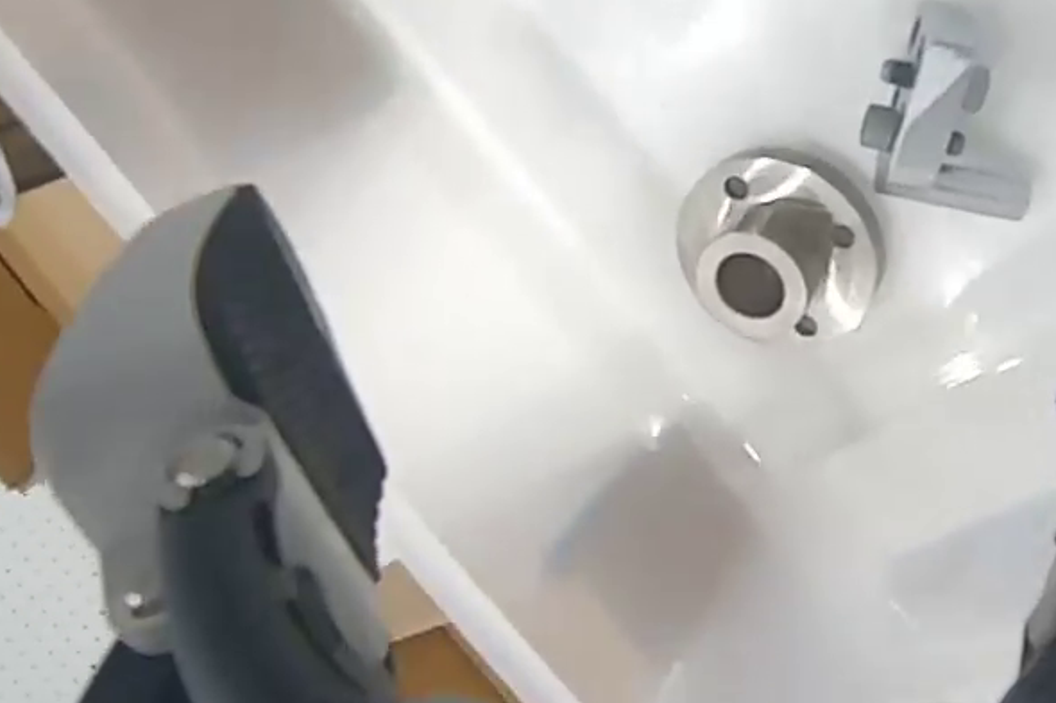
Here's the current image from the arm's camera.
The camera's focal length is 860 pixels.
Prompt: Ignore everything else; how wide is the round metal flange? A rough figure will do.
Response: 0.05 metres.

Prompt: What is the true 3D distance from the round metal flange at (777, 242) to the small grey bracket at (949, 113)? A rough figure will do.
Response: 0.05 metres.

